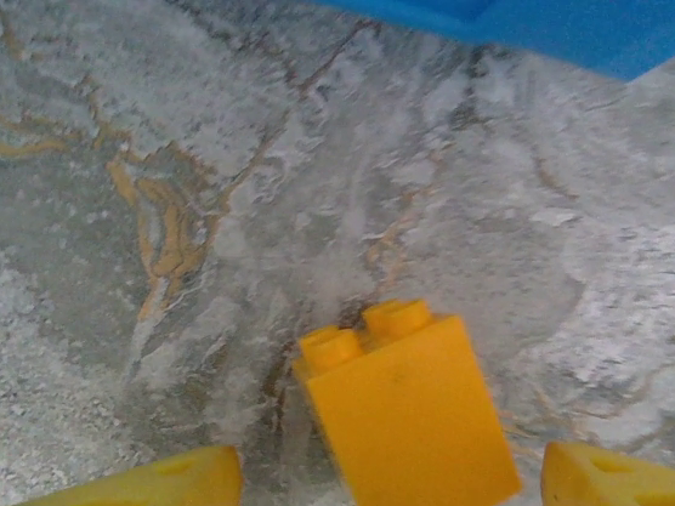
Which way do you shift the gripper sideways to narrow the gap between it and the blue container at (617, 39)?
right
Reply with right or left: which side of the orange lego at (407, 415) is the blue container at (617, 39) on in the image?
right
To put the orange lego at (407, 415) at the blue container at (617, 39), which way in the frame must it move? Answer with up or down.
up
